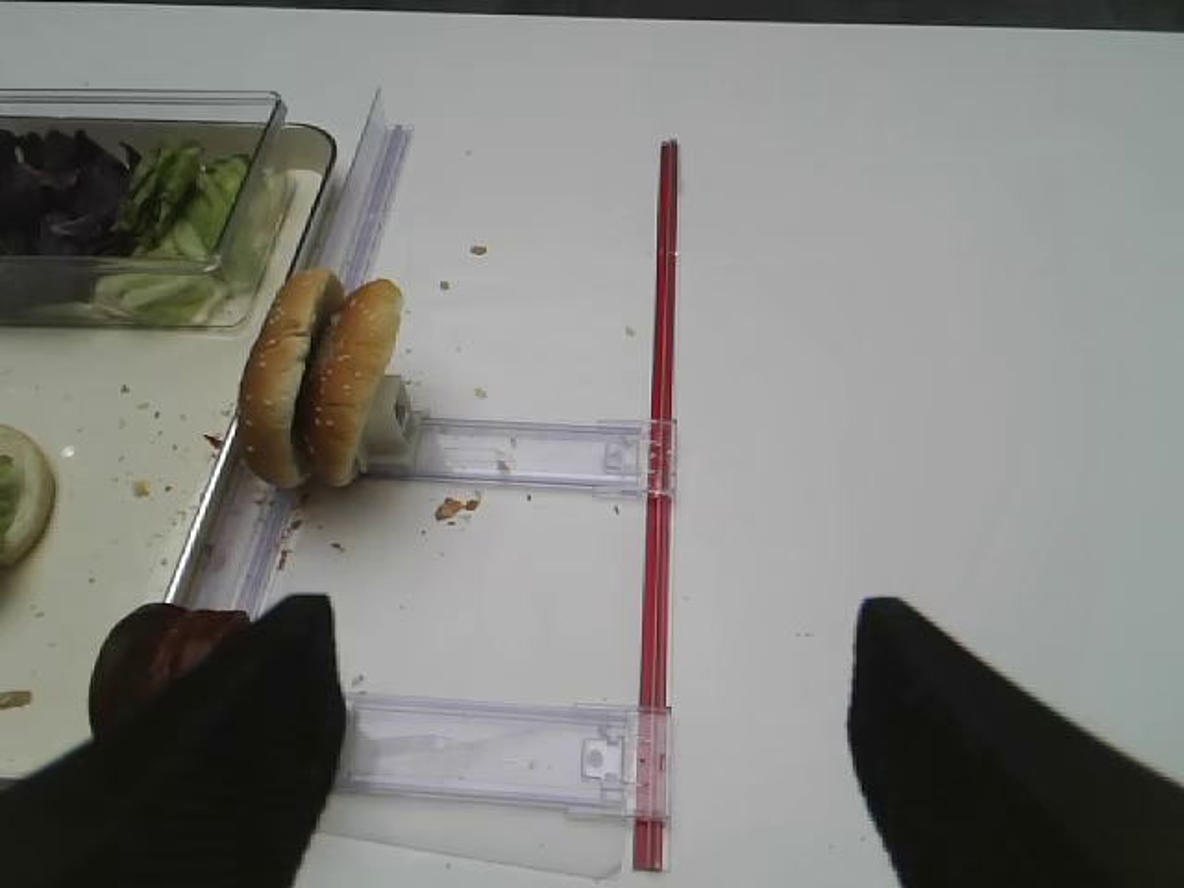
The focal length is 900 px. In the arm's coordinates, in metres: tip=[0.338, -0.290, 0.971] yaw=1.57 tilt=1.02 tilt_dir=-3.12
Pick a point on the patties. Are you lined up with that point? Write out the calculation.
Patties: pixel (158, 655)
Spot straight below the gripper: below the image
Gap right in the image ~ -0.141 m
Gap up in the image ~ 0.067 m
Image right, in the arm's axes = (cos(yaw), sin(yaw)) = (cos(1.57), sin(1.57)) = (0.001, 1.000)
Image up, in the arm's axes = (-sin(yaw), cos(yaw)) = (-1.000, 0.001)
Move = gap right * image right + gap up * image up = -0.141 * (0.001, 1.000) + 0.067 * (-1.000, 0.001) = (-0.067, -0.141) m
Goal = tip + move = (0.338, -0.290) + (-0.067, -0.141) = (0.271, -0.431) m
Length of the move = sqrt((-0.067)**2 + (-0.141)**2) = 0.156 m
Lined up (within 0.02 m)? 0.156 >= 0.02, so no
